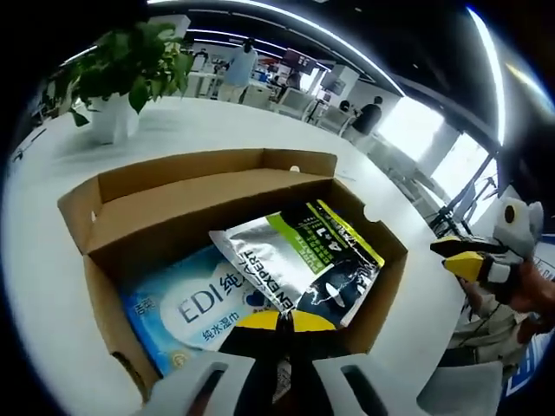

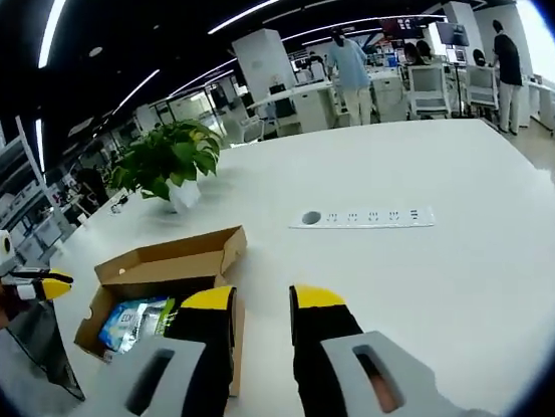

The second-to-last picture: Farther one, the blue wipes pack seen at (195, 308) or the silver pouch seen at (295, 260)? The silver pouch.
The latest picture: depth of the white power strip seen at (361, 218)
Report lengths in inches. 15.4 in.
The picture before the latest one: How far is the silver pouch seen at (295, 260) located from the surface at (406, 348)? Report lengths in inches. 10.2 in.
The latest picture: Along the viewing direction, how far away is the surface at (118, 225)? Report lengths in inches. 30.9 in.
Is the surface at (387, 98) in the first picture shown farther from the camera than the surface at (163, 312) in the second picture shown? Yep.
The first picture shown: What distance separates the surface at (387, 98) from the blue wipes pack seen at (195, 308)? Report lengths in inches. 231.4 in.
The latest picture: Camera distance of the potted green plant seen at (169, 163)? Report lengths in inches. 21.4 in.
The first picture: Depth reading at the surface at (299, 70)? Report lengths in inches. 85.3 in.
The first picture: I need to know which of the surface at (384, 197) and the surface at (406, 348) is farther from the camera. The surface at (384, 197).
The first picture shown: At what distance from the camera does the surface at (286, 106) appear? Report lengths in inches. 83.0 in.
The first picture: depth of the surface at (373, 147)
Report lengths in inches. 155.3 in.
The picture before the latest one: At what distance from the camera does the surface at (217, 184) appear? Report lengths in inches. 7.8 in.
